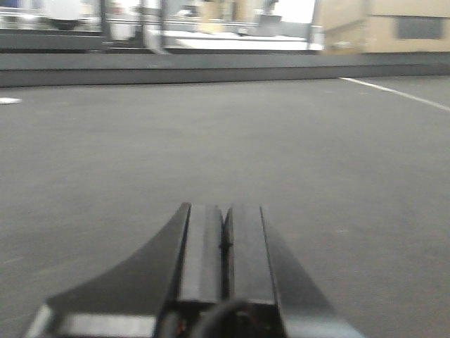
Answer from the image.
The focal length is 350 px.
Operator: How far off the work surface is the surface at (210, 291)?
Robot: 15.1 cm.
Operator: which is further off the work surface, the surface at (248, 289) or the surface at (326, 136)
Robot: The surface at (248, 289).
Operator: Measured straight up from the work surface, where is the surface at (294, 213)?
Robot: 0.0 cm.
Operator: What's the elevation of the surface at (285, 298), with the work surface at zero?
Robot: 15.6 cm.
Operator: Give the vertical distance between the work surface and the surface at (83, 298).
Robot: 16.0 cm.
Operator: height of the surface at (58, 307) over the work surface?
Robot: 16.2 cm.
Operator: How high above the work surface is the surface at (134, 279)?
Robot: 15.6 cm.
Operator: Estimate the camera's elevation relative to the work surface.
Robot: 21.3 cm.
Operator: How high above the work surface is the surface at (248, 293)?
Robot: 15.4 cm.
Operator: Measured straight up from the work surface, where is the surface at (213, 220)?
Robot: 15.0 cm.
